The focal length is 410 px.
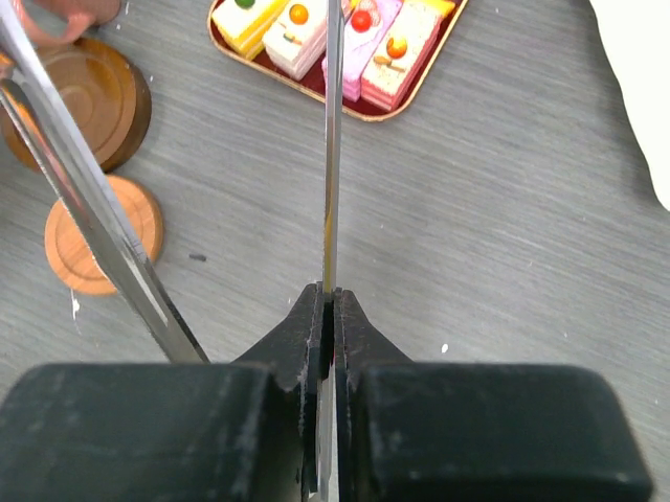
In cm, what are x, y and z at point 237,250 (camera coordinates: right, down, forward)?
(-7.3, 0.0, 30.3)

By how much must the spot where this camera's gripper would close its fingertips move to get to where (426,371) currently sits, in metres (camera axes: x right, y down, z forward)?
(0.010, -0.008, -0.116)

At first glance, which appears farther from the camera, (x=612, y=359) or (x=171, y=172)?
(x=171, y=172)

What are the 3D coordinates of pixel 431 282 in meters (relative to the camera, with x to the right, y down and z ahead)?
(0.067, 0.023, 0.288)

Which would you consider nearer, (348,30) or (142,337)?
(348,30)

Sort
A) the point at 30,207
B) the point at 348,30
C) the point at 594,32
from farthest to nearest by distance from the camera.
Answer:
the point at 30,207 > the point at 594,32 > the point at 348,30

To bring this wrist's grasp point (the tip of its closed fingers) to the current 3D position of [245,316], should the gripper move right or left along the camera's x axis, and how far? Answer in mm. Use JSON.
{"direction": "left", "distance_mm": 63}

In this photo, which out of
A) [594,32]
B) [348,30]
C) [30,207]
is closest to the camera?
[348,30]

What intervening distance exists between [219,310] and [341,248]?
10.0 cm

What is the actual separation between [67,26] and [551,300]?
0.403 meters

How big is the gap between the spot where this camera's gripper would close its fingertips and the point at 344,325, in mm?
45

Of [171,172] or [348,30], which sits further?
[171,172]

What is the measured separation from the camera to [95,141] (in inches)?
11.78

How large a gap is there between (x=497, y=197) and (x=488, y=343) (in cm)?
10.3

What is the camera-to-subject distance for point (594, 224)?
0.925 feet

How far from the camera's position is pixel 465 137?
296 mm

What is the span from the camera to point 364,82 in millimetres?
274

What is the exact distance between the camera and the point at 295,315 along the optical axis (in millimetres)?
113

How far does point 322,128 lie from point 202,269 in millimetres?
138

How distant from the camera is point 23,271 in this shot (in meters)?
0.317

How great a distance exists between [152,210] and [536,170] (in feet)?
0.910

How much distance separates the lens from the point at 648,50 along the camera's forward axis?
11.08 inches

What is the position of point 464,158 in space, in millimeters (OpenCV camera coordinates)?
(92, -66, 295)

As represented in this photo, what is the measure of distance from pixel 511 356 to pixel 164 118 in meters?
0.311

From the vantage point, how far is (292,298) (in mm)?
296

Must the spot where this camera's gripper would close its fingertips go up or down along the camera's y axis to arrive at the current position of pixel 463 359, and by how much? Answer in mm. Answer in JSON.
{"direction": "down", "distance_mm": 57}

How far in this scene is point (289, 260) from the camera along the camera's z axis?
0.299 metres
